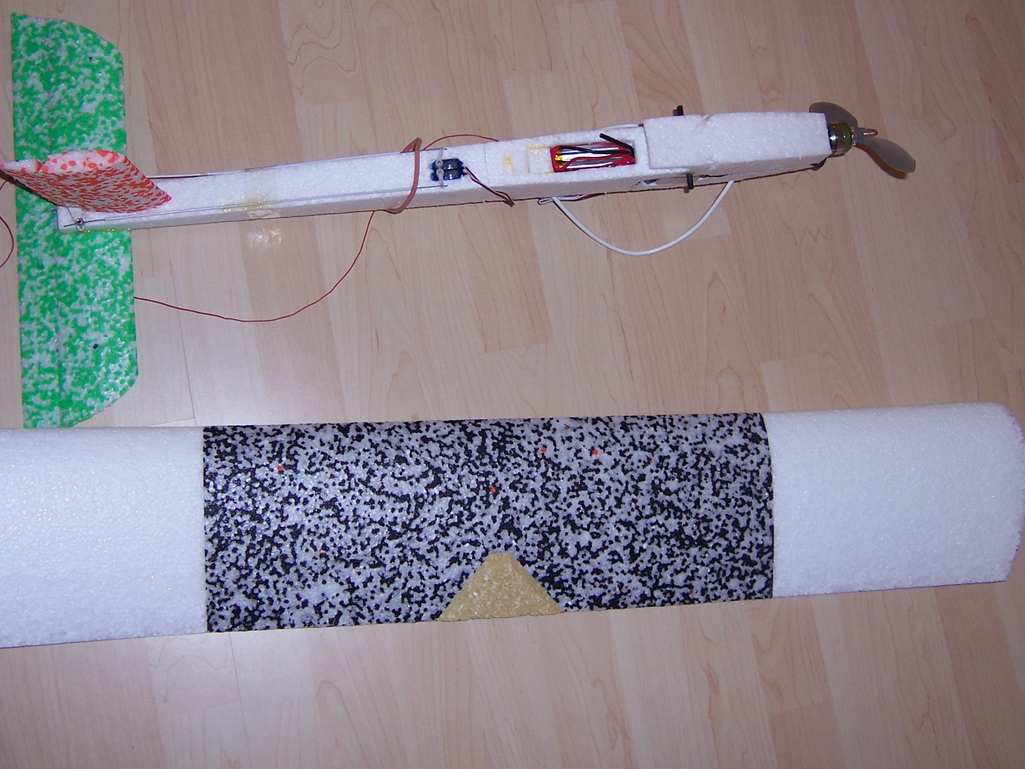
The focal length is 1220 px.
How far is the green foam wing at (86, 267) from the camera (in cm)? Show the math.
Opposite edges: (63, 21), (79, 423)
Physical size: about 33.4 cm
Size in the image = sqrt((79 - 63)^2 + (423 - 21)^2) = 402 px
Distance from the camera = focal length * physical size / size in the image = 1220 * 33.4 / 402 = 101.4 cm
